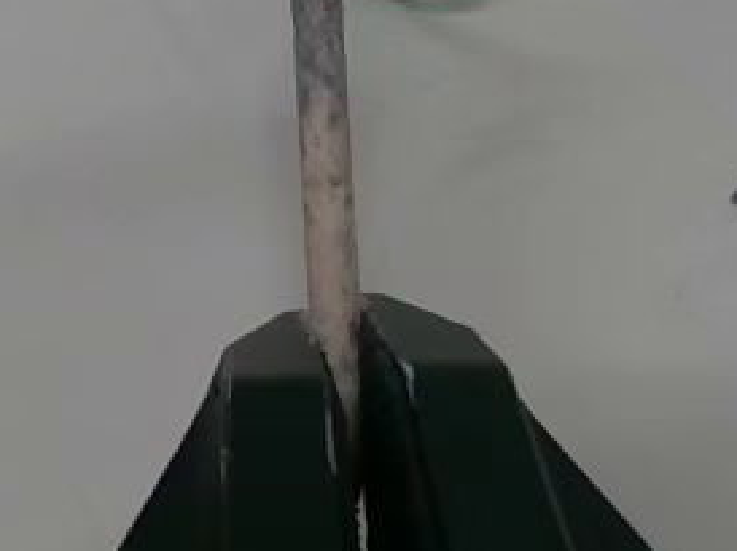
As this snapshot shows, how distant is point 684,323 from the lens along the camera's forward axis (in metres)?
0.116

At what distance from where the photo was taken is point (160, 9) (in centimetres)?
12.7

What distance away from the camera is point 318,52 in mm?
99

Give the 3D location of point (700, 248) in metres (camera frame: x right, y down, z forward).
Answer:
(0.036, -0.003, 0.120)

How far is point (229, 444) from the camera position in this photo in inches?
2.79

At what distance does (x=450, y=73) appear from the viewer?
12.3 centimetres

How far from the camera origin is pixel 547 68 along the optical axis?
12.5cm

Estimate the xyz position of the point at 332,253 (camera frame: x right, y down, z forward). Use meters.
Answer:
(-0.003, -0.002, 0.093)

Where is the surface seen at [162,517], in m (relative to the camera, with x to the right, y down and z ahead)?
(-0.014, 0.016, 0.070)

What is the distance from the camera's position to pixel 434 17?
12.5 centimetres

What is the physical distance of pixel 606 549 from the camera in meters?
0.070

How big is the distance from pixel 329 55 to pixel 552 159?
0.034 m

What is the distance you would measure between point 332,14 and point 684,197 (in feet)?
0.157

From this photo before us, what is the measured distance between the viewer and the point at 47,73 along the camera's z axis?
0.123m
